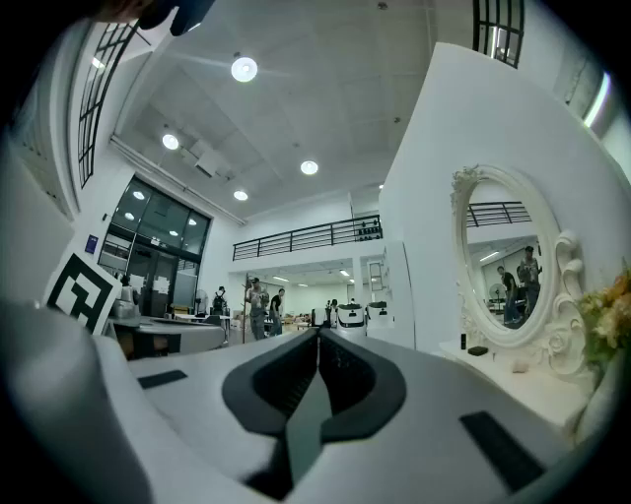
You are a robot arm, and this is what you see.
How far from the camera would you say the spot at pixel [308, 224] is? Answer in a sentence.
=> Looking through the camera, the spot at pixel [308, 224] is about 4.84 m away.
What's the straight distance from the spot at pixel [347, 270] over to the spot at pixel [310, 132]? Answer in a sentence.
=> The estimated distance from the spot at pixel [310, 132] to the spot at pixel [347, 270] is 4.31 m.
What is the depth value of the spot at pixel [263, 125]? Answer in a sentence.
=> The range from the camera to the spot at pixel [263, 125] is 3.14 m.
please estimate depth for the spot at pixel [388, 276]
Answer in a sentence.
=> The spot at pixel [388, 276] appears at a camera distance of 2.04 m.
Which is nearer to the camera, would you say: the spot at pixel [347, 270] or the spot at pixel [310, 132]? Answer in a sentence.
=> In the comparison between the spot at pixel [347, 270] and the spot at pixel [310, 132], the closer to the camera is the spot at pixel [310, 132].
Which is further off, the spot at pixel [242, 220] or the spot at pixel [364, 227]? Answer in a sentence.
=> In terms of distance to the camera, between the spot at pixel [242, 220] and the spot at pixel [364, 227] the larger belongs to the spot at pixel [242, 220].
